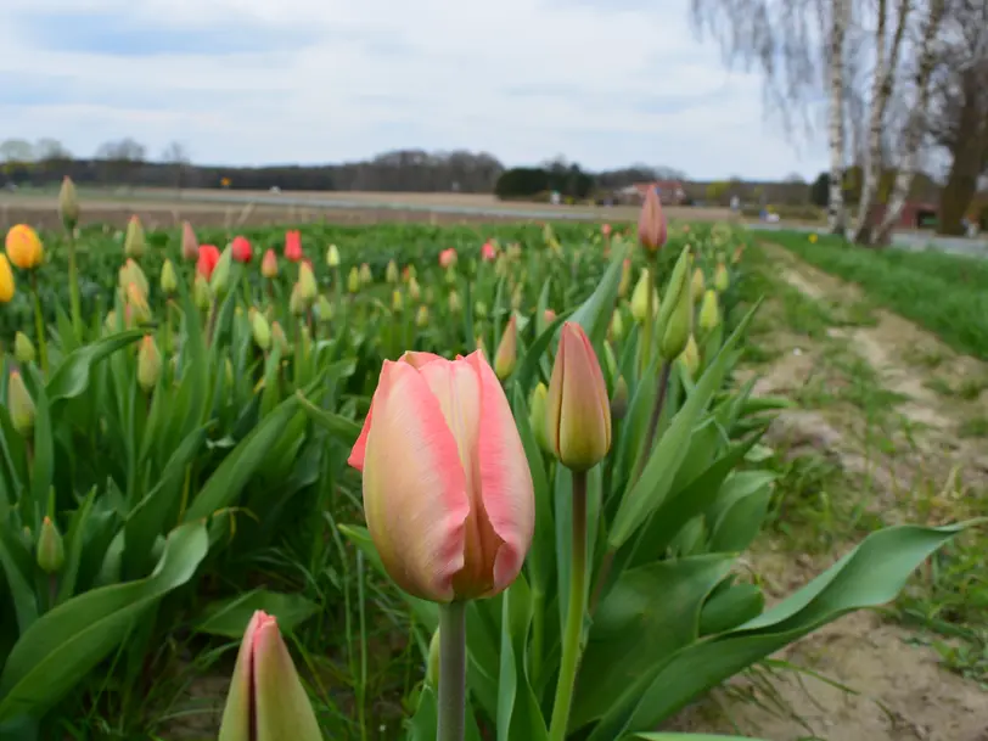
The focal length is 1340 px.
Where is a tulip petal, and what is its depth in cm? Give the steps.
Pixel: (503, 477)
Opposite edges: (478, 351), (515, 577)
Size in pixels = √((515 - 478)² + (577 - 351)²) = 229 px
Actual size ≈ 6.0 cm
Depth = focal length × actual size / size in pixels = 1340 × 6.0 / 229 = 35.1 cm
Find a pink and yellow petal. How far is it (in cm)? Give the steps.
Pixel: (415, 486)
Opposite edges: (398, 364), (430, 598)
Size in pixels = √((430 - 398)² + (598 - 364)²) = 236 px
Actual size ≈ 6.1 cm
Depth = focal length × actual size / size in pixels = 1340 × 6.1 / 236 = 34.6 cm
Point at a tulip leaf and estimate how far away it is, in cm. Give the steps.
Pixel: (780, 623)
Opposite edges: (590, 736), (981, 521)
Size in pixels = √((981 - 590)² + (736 - 521)²) = 446 px
Actual size ≈ 18.1 cm
Depth = focal length × actual size / size in pixels = 1340 × 18.1 / 446 = 54.4 cm
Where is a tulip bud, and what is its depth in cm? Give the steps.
Pixel: (578, 403)
Opposite edges: (573, 323), (582, 470)
Size in pixels = √((582 - 573)² + (470 - 323)²) = 147 px
Actual size ≈ 4.7 cm
Depth = focal length × actual size / size in pixels = 1340 × 4.7 / 147 = 42.8 cm
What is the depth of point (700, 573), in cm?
66.0
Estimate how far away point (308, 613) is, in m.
0.795
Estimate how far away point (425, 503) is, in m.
0.344
